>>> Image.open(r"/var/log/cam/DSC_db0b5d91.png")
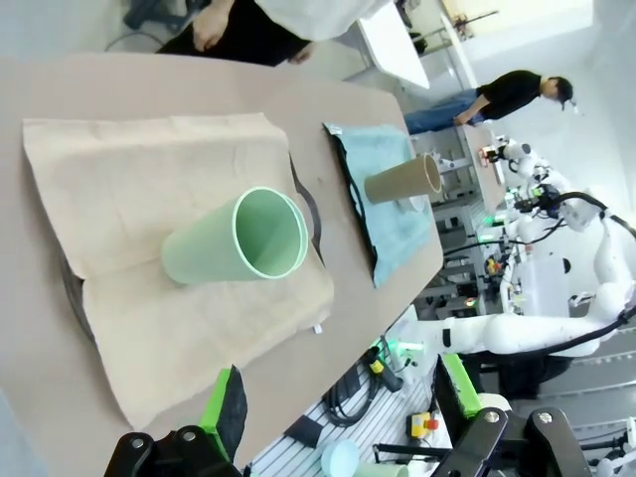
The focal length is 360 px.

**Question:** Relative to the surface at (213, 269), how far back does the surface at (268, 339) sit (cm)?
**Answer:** 16 cm behind.

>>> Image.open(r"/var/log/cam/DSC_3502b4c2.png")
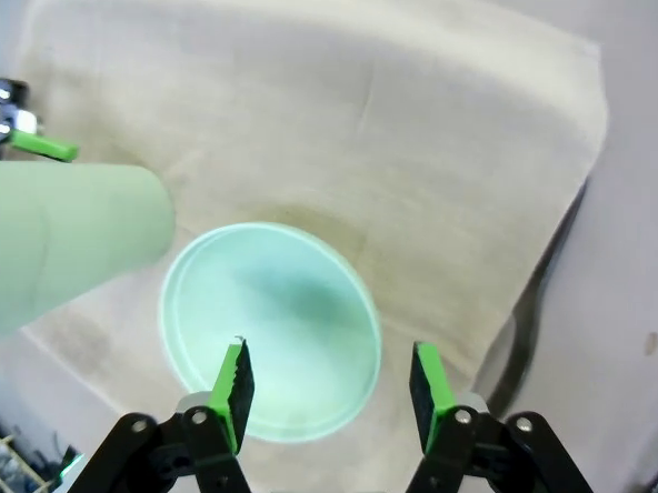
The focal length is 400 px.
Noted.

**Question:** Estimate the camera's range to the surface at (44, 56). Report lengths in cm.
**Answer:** Approximately 25 cm.

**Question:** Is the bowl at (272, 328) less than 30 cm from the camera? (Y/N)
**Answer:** Y

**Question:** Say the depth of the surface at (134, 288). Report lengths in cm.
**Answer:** Looks like 27 cm.

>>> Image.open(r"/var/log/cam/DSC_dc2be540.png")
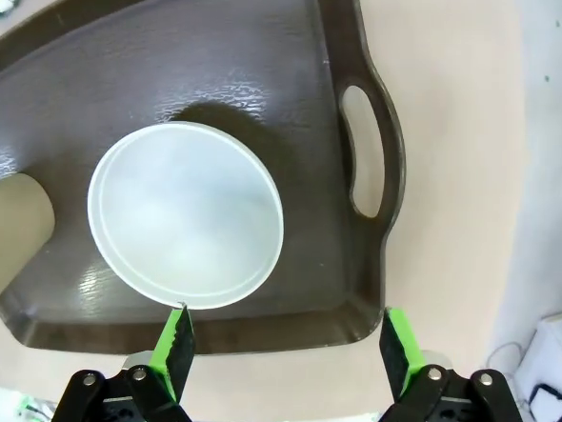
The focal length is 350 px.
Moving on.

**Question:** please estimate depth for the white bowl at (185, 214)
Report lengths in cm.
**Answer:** The camera is 23 cm from the white bowl at (185, 214).

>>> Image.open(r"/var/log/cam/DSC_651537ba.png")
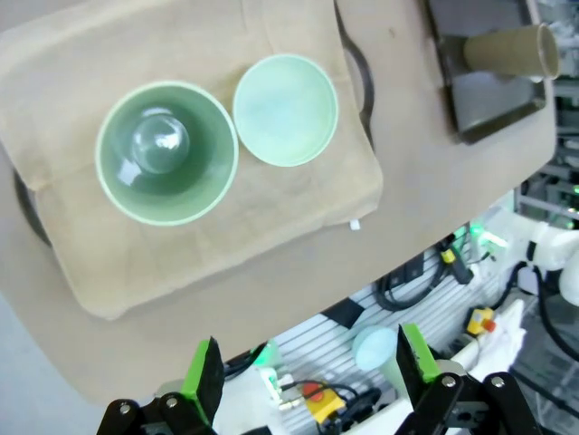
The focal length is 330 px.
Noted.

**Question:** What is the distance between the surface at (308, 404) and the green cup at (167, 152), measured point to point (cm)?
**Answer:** Close to 63 cm.

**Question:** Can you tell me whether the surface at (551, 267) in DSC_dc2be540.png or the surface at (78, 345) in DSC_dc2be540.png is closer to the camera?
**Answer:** The surface at (78, 345) in DSC_dc2be540.png is closer to the camera.

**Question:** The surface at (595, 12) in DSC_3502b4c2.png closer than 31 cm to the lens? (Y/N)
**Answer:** Y

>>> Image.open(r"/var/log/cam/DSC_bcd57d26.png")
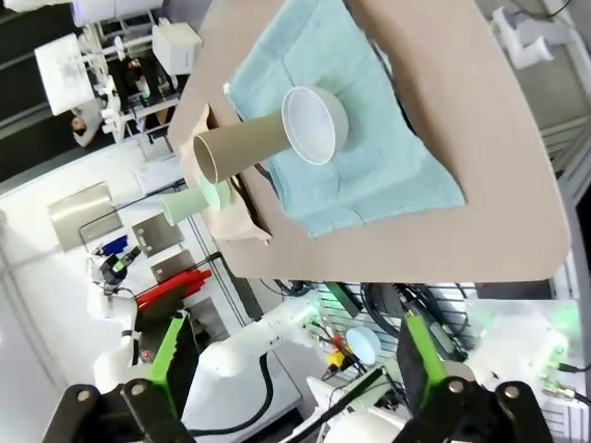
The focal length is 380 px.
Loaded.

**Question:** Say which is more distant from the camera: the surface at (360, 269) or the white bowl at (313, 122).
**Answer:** The surface at (360, 269) is further away.

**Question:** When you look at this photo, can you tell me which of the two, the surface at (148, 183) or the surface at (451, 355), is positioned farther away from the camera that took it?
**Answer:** The surface at (148, 183), by depth.

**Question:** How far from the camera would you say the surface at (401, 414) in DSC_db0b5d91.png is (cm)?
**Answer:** I'd say 107 cm.

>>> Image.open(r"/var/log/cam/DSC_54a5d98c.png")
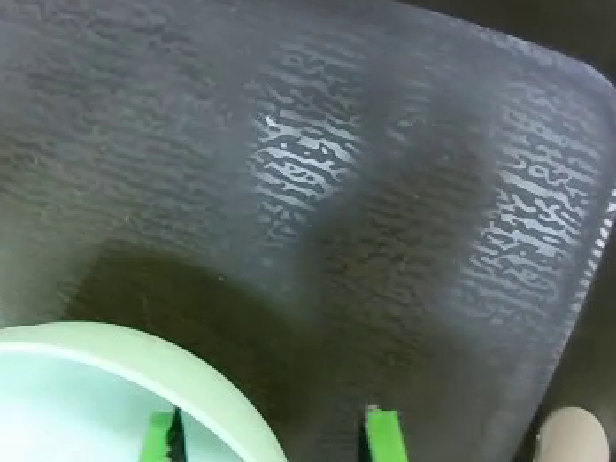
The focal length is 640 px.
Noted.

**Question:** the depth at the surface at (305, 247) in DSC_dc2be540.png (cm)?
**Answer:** Around 25 cm.

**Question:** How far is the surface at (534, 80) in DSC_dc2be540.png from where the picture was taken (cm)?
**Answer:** The surface at (534, 80) in DSC_dc2be540.png sits about 95 cm away.

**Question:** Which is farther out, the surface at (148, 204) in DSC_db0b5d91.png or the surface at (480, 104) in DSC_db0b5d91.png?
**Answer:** The surface at (480, 104) in DSC_db0b5d91.png lies farther out.

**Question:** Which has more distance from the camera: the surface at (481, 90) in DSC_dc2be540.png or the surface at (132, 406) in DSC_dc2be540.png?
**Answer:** The more distant is the surface at (481, 90) in DSC_dc2be540.png.

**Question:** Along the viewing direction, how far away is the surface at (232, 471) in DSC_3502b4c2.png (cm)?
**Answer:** I'd say 8 cm.

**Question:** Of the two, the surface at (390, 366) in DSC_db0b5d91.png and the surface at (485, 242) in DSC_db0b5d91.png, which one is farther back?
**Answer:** The surface at (485, 242) in DSC_db0b5d91.png is farther.

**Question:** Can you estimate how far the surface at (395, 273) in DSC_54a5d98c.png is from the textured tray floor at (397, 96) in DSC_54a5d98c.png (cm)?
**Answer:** approx 4 cm

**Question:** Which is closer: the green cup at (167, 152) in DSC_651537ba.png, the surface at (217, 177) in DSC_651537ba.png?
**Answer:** That would be the surface at (217, 177) in DSC_651537ba.png.

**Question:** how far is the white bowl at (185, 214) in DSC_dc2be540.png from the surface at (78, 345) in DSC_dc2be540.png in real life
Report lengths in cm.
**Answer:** The distance is about 20 cm.

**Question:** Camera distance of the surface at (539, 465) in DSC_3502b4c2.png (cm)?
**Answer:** 8 cm.

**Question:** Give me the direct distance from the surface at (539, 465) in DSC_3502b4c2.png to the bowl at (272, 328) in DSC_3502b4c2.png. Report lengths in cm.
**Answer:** About 16 cm.

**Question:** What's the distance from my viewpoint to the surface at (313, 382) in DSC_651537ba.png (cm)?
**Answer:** About 68 cm from the camera.

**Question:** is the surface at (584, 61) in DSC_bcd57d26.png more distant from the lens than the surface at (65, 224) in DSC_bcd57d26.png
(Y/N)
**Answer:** N

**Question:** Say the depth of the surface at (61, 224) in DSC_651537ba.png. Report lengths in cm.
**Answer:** I'd estimate 29 cm.

